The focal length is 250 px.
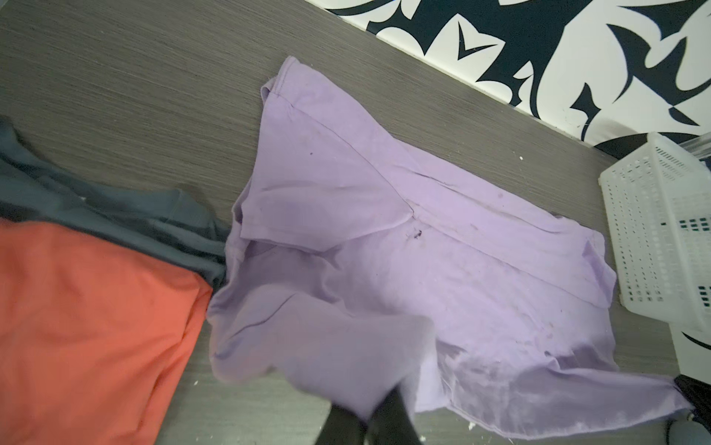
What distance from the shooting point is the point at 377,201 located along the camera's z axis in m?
0.338

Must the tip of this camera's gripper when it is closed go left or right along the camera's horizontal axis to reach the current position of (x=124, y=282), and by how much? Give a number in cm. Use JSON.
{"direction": "left", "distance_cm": 17.8}

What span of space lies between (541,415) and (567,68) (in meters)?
0.548

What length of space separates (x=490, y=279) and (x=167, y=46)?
0.517 meters

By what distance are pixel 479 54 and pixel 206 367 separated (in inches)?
23.56

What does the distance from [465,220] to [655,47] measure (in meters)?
0.431

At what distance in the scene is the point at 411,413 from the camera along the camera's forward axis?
8.3 cm

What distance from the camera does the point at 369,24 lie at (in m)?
0.446

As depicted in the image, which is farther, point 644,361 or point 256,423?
point 644,361

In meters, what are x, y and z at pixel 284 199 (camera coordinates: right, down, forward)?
(-0.091, -0.015, 0.283)

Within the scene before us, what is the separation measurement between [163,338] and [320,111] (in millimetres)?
278

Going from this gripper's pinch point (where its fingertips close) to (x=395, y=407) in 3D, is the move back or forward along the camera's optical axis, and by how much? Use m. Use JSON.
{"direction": "back", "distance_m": 0.032}

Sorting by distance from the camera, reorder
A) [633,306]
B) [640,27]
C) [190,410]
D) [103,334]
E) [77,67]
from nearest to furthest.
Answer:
[103,334]
[190,410]
[77,67]
[640,27]
[633,306]

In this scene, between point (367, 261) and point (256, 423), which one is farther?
point (367, 261)

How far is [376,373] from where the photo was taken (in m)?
0.073

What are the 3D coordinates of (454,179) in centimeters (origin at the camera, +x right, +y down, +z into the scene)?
(14.6, -5.1, 40.4)

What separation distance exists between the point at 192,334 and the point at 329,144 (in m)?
0.240

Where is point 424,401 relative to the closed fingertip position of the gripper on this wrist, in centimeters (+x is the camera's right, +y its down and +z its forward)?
(7.1, 15.7, 19.9)

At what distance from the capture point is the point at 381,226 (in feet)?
1.079

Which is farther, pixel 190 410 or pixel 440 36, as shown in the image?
pixel 440 36

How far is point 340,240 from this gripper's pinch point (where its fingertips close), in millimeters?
207

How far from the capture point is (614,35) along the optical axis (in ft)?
1.350

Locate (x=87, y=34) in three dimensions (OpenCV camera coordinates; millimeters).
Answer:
(-301, -180, 269)

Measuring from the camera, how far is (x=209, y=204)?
269mm

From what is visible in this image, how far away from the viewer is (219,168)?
28.2cm

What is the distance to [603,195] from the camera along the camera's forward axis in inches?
21.20

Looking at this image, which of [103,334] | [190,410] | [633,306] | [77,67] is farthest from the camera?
[633,306]
